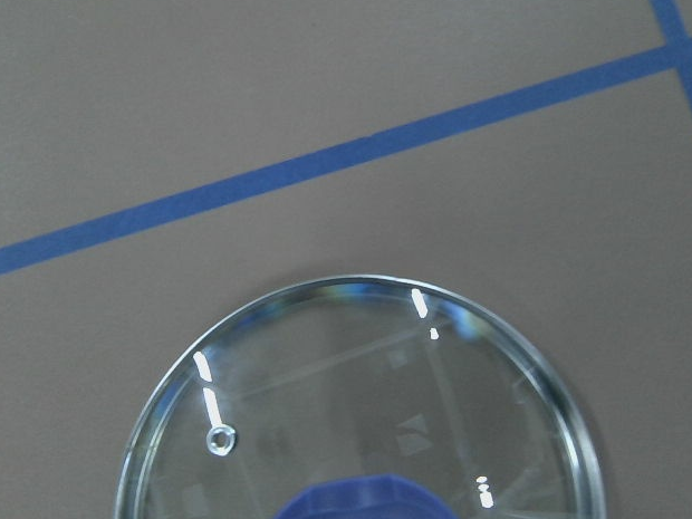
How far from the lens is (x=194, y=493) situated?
19.6 centimetres

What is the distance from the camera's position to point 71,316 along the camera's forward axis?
8.01 inches

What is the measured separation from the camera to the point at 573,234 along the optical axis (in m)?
0.209

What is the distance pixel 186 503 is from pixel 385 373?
9.0cm

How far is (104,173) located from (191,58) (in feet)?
0.193

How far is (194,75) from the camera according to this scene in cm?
21.2

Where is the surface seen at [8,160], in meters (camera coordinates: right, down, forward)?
(-0.136, -0.040, 0.209)

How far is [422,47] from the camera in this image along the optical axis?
21.5 cm

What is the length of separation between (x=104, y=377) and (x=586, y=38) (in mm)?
239

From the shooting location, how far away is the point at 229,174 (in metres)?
0.209

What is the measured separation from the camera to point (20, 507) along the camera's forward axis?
19.7cm

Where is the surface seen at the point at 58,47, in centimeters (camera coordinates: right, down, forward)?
(-11.8, -8.7, 21.3)

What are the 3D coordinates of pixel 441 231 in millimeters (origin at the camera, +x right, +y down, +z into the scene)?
(38, -11, 208)

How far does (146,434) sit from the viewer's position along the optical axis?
198 mm

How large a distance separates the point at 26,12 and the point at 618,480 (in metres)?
0.305

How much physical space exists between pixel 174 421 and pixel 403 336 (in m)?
0.094

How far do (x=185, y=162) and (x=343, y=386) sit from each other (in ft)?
0.359

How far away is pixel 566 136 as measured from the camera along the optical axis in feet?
0.695
